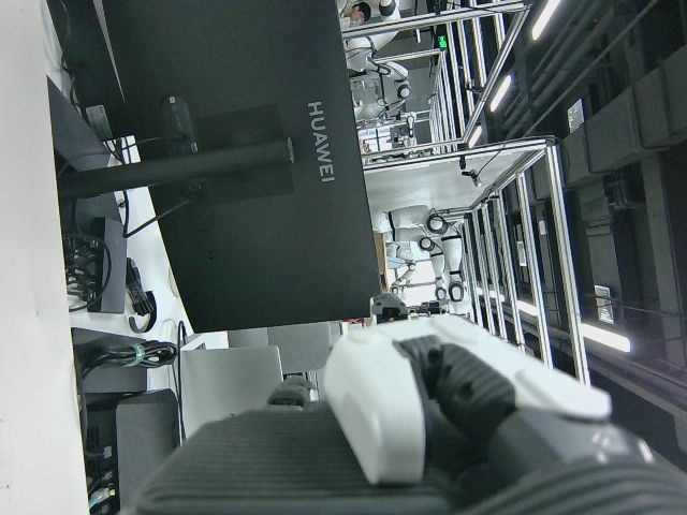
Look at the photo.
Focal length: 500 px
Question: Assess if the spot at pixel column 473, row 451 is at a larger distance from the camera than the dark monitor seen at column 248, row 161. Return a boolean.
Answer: false

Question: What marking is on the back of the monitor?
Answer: The word HUAWEI is printed on it in light letters.

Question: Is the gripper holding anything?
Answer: Nothing that can be seen

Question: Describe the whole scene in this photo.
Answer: The view is turned sideways and shows a pale tabletop with the back of a dark monitor, cables and some dark electronic boxes. Behind it is a large indoor space with metal frames and several white robot arms. Blurry white and dark gripper parts fill the bottom of the view.

